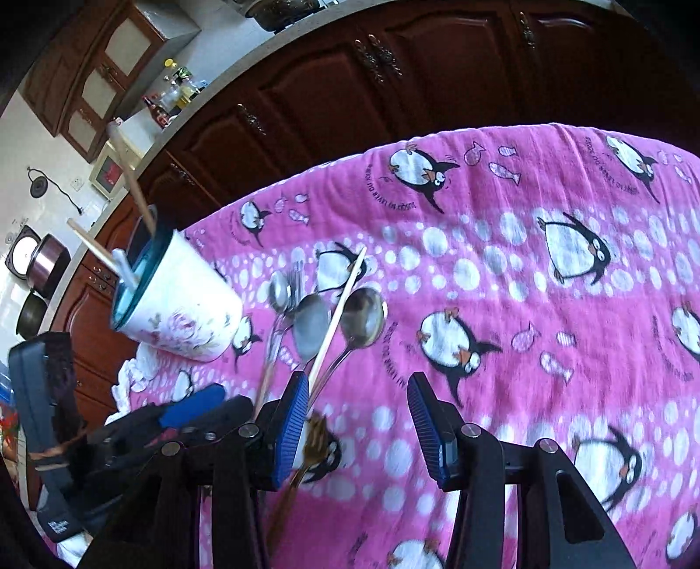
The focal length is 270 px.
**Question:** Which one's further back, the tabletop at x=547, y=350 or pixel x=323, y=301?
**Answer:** pixel x=323, y=301

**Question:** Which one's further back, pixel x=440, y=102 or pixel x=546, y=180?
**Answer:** pixel x=440, y=102

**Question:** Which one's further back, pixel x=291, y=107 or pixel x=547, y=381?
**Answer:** pixel x=291, y=107

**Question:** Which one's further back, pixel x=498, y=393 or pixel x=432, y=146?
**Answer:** pixel x=432, y=146

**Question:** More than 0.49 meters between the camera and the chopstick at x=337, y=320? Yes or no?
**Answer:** no

